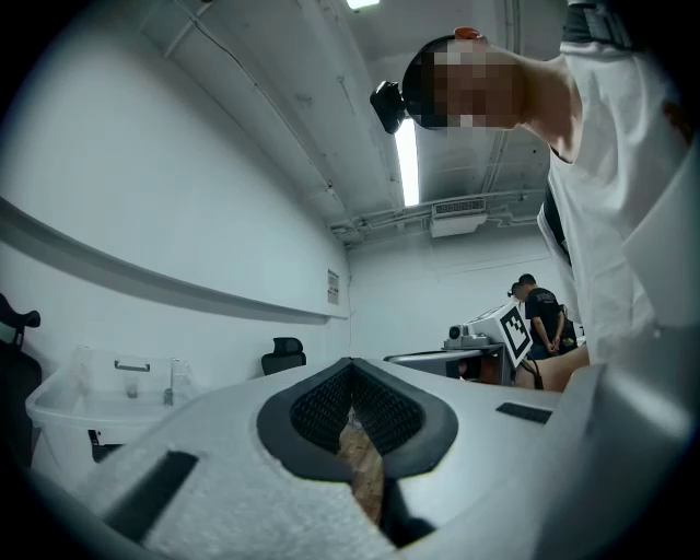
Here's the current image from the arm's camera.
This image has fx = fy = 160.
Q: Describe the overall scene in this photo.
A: This is a wide, fisheye view of a plain white indoor room with exposed pipes along the ceiling. A person in a light top leans in on the right, wearing something dark on their head, while another person in dark clothes stands in the background. A gripper with dark textured pads fills the lower middle, and a clear-sided tub and an office chair are further back.
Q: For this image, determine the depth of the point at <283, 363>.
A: 1.3 metres
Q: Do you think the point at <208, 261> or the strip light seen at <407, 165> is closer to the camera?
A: the point at <208, 261>
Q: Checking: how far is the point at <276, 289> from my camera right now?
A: 1.5 metres
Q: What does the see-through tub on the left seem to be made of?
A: It seems to be made of clear plastic.
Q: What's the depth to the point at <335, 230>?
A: 2.6 metres
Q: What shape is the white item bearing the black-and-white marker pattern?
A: Box-like, with flat square faces
